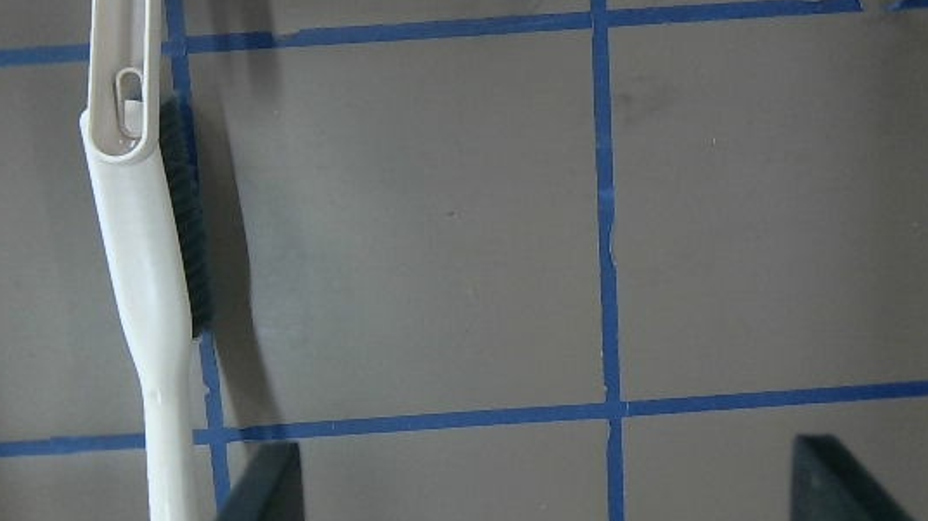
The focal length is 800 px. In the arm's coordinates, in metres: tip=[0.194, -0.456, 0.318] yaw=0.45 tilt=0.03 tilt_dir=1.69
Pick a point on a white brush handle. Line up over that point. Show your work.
White brush handle: pixel (130, 191)
Going straight down, the gripper lands at: (500, 228)
Gap right in the image ≈ -0.195 m
Gap up in the image ≈ 0.031 m
Image right, in the arm's axes = (cos(yaw), sin(yaw)) = (cos(0.45), sin(0.45)) = (0.900, 0.435)
Image up, in the arm's axes = (-sin(yaw), cos(yaw)) = (-0.435, 0.900)
Move = gap right × image right + gap up × image up = -0.195 × (0.900, 0.435) + 0.031 × (-0.435, 0.900) = (-0.189, -0.057) m
New position = tip + move = (0.194, -0.456) + (-0.189, -0.057) = (0.005, -0.513) m
Length of the move = √((-0.189)² + (-0.057)²) = 0.197 m
Lined up before the move (within 0.02 m)? 0.197 ≥ 0.02, so no
